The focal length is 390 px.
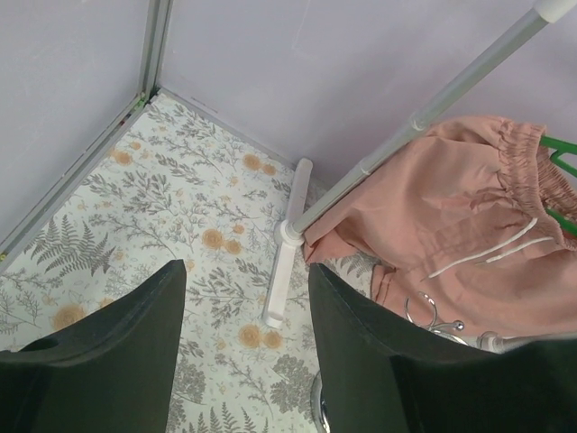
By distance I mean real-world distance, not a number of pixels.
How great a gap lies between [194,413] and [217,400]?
0.129 feet

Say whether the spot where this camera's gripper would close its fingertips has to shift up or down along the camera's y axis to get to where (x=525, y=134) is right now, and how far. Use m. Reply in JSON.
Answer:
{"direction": "up", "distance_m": 0.111}

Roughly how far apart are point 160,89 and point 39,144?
0.330 metres

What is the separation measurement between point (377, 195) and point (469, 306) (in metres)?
0.309

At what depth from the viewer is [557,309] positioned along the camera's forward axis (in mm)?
635

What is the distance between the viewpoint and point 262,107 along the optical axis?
775 millimetres

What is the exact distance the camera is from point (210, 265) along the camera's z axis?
2.195 ft

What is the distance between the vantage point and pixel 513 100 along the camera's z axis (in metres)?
0.612

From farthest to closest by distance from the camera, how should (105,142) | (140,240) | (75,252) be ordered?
(105,142) > (140,240) > (75,252)

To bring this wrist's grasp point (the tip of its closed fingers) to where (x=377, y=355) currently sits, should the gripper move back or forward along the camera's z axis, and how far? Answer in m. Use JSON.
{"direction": "back", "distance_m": 0.077}

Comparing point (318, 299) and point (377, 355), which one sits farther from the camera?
point (318, 299)

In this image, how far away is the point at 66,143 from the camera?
61.0 cm

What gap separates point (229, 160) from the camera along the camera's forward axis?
2.597 ft

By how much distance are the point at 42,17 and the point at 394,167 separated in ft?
1.510

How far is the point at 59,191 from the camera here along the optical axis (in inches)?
24.41

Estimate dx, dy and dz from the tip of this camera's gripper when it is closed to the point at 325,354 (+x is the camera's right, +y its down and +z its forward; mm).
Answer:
(27, 22, -29)

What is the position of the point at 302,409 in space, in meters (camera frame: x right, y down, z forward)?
(0.022, 0.311, 0.624)

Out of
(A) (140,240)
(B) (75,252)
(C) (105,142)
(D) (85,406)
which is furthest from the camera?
(C) (105,142)

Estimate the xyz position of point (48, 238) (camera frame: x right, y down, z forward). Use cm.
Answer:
(-37.7, 3.5, 57.4)

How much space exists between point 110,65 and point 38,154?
192 millimetres

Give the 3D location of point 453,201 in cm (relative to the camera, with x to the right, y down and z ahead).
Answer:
(22.6, -2.0, 55.6)

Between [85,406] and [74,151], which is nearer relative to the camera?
[85,406]

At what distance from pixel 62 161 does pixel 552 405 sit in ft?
2.383

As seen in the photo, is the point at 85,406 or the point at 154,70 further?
the point at 154,70

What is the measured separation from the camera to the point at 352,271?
2.603ft

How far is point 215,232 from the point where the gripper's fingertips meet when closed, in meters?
0.567

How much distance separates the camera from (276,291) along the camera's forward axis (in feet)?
2.220
